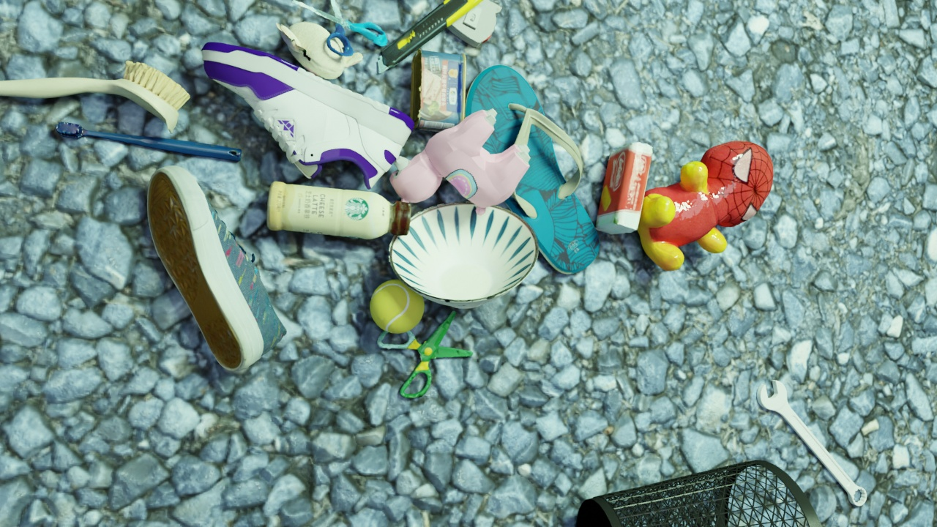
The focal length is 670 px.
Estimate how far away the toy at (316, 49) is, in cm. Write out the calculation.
Opposite edges: (276, 25), (342, 72)
Physical size parallel to the image plane ≈ 9.4 cm
Size in the image = √((342 − 276)² + (72 − 25)²) = 81 px
Depth = focal length × physical size ÷ size in the image = 670 × 9.4 ÷ 81 = 77.8 cm
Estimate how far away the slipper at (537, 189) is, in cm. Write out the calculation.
Opposite edges: (492, 65), (579, 272)
Physical size parallel to the image plane ≈ 29.1 cm
Size in the image = √((579 − 492)² + (272 − 65)²) = 225 px
Depth = focal length × physical size ÷ size in the image = 670 × 29.1 ÷ 225 = 86.7 cm
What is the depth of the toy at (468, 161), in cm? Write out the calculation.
Opposite edges: (399, 196), (496, 112)
Physical size parallel to the image plane ≈ 15.5 cm
Size in the image = √((496 − 399)² + (196 − 112)²) = 128 px
Depth = focal length × physical size ÷ size in the image = 670 × 15.5 ÷ 128 = 81.1 cm
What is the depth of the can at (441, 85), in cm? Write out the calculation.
Opposite edges: (437, 52), (437, 131)
Physical size parallel to the image plane ≈ 9.8 cm
Size in the image = 131 − 52 = 79 px
Depth = focal length × physical size ÷ size in the image = 670 × 9.8 ÷ 79 = 83.1 cm
